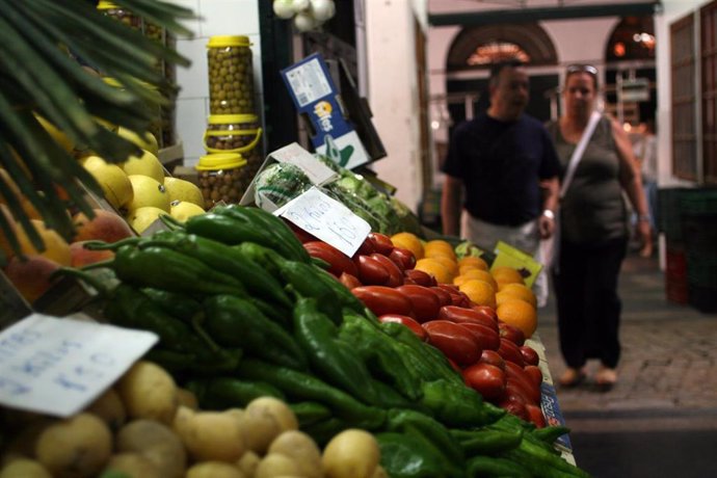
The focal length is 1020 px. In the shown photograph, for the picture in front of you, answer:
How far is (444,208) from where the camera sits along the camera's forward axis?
20.1 feet

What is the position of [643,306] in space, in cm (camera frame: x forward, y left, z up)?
(963, -269, -63)

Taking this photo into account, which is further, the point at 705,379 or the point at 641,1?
the point at 641,1

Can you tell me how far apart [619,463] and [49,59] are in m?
4.03

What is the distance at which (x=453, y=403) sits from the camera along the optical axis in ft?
6.02

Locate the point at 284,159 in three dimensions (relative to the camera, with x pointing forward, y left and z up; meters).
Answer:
(3.34, 0.24, 0.26)

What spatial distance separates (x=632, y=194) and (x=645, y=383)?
4.03ft

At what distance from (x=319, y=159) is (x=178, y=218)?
102cm

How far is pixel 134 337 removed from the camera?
139 cm

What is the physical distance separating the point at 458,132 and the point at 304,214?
327 cm

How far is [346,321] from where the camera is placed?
6.15 feet

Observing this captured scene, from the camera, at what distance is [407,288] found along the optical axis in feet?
8.25

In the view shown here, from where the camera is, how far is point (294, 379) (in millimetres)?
1619

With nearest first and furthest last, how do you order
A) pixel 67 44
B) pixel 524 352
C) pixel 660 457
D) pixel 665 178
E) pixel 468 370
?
1. pixel 67 44
2. pixel 468 370
3. pixel 524 352
4. pixel 660 457
5. pixel 665 178

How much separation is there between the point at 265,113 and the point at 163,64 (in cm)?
49

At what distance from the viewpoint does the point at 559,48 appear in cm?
1895

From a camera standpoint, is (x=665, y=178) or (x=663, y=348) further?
(x=665, y=178)

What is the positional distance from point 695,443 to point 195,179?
286cm

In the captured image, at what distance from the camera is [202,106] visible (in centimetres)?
460

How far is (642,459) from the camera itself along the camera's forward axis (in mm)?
4891

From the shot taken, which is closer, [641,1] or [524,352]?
[524,352]

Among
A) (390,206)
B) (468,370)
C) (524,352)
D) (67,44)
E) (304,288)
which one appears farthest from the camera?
(390,206)

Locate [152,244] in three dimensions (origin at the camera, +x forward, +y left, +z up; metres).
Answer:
(1.66, 0.33, -0.01)
